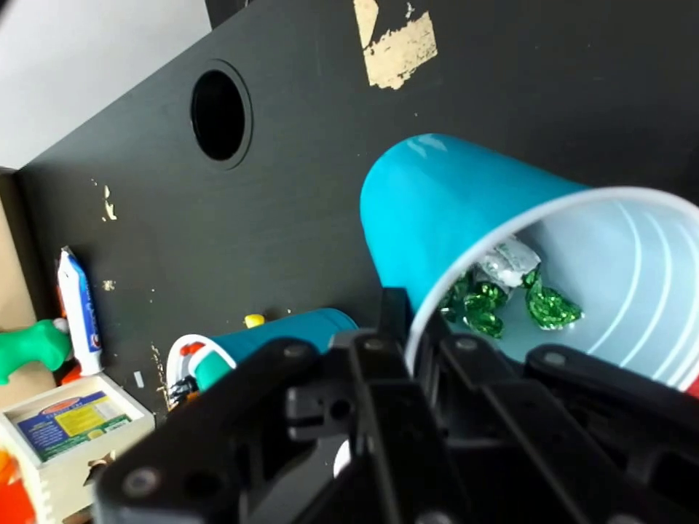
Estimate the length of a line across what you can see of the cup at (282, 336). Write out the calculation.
Real size ≈ 13.2 cm
Endpoints: (167, 363), (353, 321)
Apparent size = √((353 - 167)² + (363 - 321)²) = 191 px
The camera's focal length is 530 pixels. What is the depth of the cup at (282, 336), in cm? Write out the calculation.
Depth = focal length · real size / apparent size = 530 · 13.2 / 191 = 36.6 cm
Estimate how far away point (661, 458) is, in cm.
10.1
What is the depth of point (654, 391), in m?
0.11
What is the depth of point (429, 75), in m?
0.30
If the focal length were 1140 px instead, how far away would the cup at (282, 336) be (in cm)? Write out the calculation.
Depth = focal length · real size / apparent size = 1140 · 13.2 / 191 = 78.8 cm
